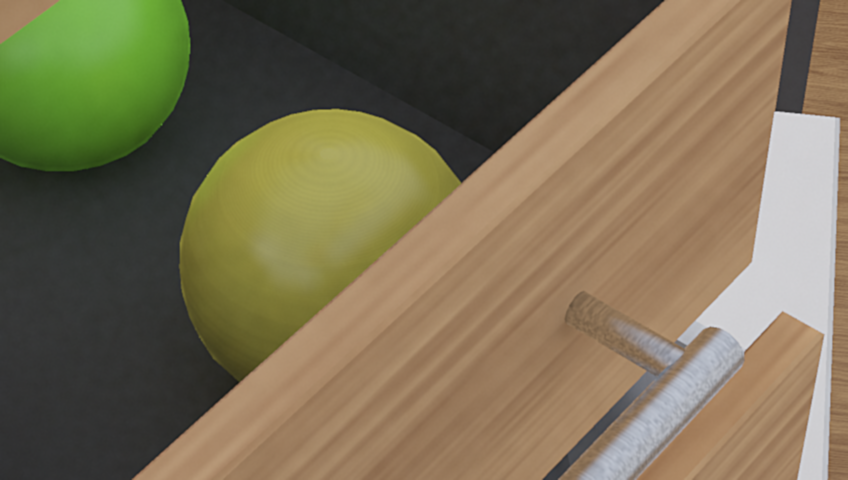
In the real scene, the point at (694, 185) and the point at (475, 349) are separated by 8.0 cm, point to point.
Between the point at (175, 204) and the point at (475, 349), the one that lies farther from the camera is the point at (175, 204).
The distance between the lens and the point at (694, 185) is 54.0 cm.
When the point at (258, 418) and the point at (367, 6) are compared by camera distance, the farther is the point at (367, 6).
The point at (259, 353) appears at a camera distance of 52.4 cm.
